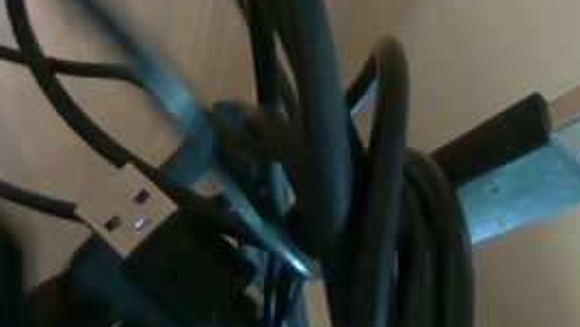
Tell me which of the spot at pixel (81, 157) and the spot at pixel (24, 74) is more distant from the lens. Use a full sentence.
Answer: Between the spot at pixel (81, 157) and the spot at pixel (24, 74), the more distant from the lens is the spot at pixel (81, 157).
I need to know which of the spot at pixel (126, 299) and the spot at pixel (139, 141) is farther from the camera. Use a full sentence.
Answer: Between the spot at pixel (139, 141) and the spot at pixel (126, 299), the one that lies farther from the camera is the spot at pixel (139, 141).
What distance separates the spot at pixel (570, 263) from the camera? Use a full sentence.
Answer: The range from the camera to the spot at pixel (570, 263) is 70.6 centimetres.
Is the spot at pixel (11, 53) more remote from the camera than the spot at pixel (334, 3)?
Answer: Nope
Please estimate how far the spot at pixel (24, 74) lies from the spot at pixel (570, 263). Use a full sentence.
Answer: Going straight from the spot at pixel (24, 74) to the spot at pixel (570, 263) covers 54.5 centimetres.
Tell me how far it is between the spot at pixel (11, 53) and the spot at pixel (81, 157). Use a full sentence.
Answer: The spot at pixel (11, 53) and the spot at pixel (81, 157) are 17.5 centimetres apart.
